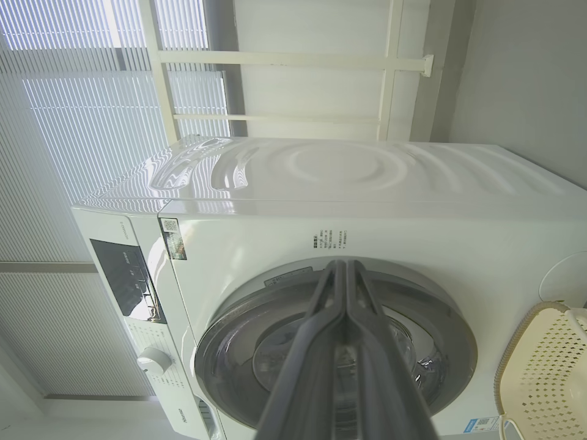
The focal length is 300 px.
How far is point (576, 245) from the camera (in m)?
0.435
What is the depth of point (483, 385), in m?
0.597
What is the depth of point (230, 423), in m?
0.619
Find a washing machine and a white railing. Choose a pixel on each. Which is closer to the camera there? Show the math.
Washing machine: at (480, 239), depth ≈ 42.2 cm
White railing: at (387, 63), depth ≈ 105.5 cm
Compare the depths: 42.2 < 105.5
Answer: washing machine
